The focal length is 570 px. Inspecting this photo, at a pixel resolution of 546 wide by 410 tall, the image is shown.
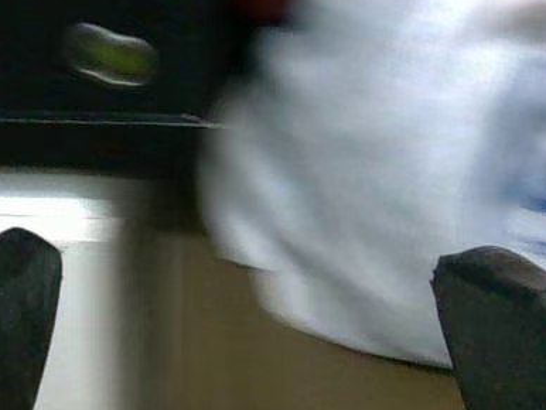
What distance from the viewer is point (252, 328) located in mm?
301

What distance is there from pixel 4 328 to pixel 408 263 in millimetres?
224

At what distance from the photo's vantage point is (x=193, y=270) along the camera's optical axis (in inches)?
13.30

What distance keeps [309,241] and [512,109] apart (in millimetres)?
122

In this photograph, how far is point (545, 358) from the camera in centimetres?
7.3

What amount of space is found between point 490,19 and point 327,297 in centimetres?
15.2

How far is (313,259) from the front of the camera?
12.75 inches

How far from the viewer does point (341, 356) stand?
0.293 metres

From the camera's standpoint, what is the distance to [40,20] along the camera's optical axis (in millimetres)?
245

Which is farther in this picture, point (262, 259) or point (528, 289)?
point (262, 259)

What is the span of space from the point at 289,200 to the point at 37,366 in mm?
264

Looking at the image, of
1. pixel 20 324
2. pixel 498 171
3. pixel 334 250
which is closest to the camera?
pixel 20 324

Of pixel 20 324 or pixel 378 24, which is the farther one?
pixel 378 24

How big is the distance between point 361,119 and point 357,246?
6.5 centimetres

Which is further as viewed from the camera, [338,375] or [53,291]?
[338,375]

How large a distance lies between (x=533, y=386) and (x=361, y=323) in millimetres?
222

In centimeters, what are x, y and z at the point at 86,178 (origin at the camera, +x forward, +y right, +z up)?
(28.8, -9.5, 1.3)

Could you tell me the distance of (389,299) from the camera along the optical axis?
0.921ft

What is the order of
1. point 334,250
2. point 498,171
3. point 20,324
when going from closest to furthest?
point 20,324, point 498,171, point 334,250

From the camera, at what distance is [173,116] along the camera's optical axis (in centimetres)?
26.7

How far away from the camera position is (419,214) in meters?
0.266

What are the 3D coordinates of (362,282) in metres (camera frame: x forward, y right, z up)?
(0.293, 0.044, -0.039)

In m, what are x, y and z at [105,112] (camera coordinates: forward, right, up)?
(0.265, -0.078, 0.043)
